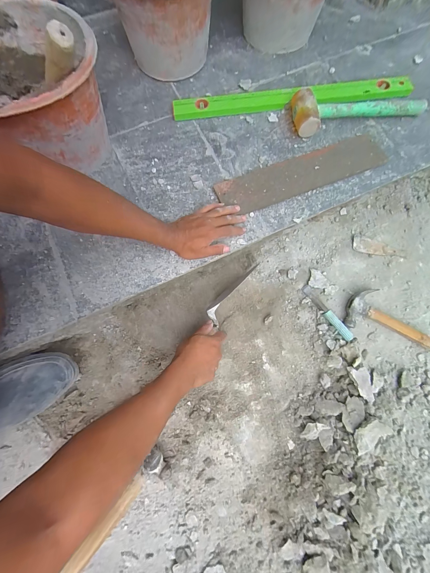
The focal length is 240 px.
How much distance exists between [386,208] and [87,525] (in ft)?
2.744

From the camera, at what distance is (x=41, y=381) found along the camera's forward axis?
1.488 ft

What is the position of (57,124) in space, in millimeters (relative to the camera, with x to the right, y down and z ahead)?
(-272, -280, 418)

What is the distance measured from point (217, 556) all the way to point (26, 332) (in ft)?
1.797

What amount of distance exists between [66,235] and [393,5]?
1134 mm

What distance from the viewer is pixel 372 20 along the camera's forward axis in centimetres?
71.2

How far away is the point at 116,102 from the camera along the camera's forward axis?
24.73 inches

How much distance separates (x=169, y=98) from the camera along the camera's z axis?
616 mm

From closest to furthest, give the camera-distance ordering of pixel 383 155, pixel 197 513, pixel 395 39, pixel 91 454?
pixel 91 454 → pixel 197 513 → pixel 383 155 → pixel 395 39

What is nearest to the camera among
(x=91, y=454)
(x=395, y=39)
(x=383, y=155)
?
(x=91, y=454)

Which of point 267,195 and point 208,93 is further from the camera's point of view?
point 208,93

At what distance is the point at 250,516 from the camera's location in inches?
18.37

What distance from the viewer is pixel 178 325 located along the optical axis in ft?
1.825

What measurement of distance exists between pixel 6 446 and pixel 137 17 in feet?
2.962

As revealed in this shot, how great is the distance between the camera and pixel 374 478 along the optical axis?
46.7cm

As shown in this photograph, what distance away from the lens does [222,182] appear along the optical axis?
535 mm

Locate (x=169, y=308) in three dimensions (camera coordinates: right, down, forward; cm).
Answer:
(-10.7, 5.2, 56.6)

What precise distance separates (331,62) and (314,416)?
89.7 centimetres

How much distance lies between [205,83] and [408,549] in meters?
1.137

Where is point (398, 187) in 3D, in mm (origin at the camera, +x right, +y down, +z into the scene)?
(493, -268, 653)

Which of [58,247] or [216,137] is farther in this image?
[216,137]

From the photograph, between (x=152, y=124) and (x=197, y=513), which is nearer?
(x=197, y=513)

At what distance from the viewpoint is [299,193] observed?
1.755 feet
